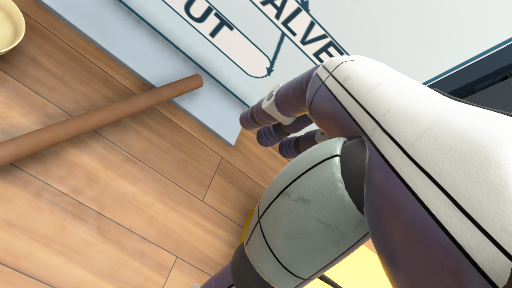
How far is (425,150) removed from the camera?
0.212 ft

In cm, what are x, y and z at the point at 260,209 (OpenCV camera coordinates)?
(0.1, 1.9, 9.5)

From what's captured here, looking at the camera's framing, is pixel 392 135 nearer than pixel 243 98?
Yes

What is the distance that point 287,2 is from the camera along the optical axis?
501mm

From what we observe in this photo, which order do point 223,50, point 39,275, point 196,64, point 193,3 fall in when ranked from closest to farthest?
point 39,275
point 193,3
point 223,50
point 196,64

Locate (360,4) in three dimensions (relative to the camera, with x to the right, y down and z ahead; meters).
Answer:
(0.151, -0.202, 0.473)

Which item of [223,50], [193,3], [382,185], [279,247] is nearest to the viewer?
[382,185]

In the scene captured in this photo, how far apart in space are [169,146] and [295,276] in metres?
0.493

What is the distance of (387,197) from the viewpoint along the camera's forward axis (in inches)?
2.60

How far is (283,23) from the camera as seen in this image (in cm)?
52.8

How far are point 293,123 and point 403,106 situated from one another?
0.372 feet

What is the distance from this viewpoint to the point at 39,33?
19.35 inches

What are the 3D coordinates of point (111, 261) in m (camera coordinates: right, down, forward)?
(-0.193, 0.157, 0.436)

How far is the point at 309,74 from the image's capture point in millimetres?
138

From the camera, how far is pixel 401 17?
47.0 cm

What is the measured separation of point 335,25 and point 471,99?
1772 millimetres

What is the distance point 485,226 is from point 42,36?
1.949ft

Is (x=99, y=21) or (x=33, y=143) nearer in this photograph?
(x=33, y=143)

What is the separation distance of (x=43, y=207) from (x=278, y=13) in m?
0.430

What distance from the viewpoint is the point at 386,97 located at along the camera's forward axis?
85 millimetres

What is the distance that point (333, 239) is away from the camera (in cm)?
8.3

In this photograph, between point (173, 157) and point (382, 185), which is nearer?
point (382, 185)

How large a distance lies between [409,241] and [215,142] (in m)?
0.573
